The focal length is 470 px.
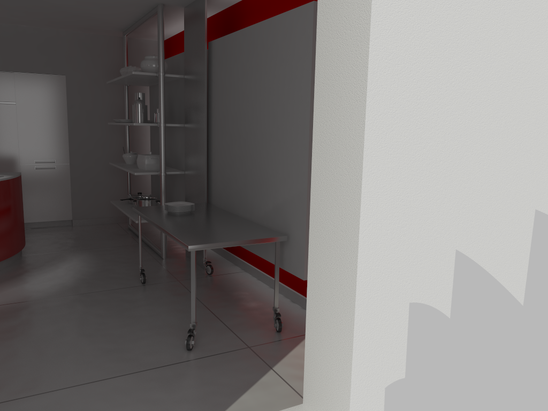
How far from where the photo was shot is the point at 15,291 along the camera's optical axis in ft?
13.1

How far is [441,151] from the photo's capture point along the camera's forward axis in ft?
5.57

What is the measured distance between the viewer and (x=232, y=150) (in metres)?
4.14

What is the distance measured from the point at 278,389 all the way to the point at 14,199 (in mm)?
3563

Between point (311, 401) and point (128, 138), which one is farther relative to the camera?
point (128, 138)

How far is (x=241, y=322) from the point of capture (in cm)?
349

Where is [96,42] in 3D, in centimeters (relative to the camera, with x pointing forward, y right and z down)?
(638, -239, -219)

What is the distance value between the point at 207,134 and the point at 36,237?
8.78 feet

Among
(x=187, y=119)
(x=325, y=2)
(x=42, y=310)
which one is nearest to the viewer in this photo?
(x=325, y=2)

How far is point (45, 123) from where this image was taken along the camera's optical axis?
624 cm

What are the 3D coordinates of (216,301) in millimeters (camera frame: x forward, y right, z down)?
(3897, -472, 789)

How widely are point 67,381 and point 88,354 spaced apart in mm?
329

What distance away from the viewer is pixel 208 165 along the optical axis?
15.3 ft

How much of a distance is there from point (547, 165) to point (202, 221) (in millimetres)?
2428

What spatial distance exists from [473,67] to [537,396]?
5.26ft

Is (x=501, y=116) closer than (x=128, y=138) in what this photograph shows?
Yes

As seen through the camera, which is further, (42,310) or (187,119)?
(187,119)

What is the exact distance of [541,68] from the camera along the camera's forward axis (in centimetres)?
190

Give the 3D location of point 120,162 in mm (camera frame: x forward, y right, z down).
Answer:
(6197, -2009, -563)

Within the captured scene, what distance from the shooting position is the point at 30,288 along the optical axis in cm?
410

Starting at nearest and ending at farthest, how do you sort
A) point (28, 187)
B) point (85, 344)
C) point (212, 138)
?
point (85, 344), point (212, 138), point (28, 187)

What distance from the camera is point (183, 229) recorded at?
11.2 ft

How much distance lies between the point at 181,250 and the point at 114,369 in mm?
2733
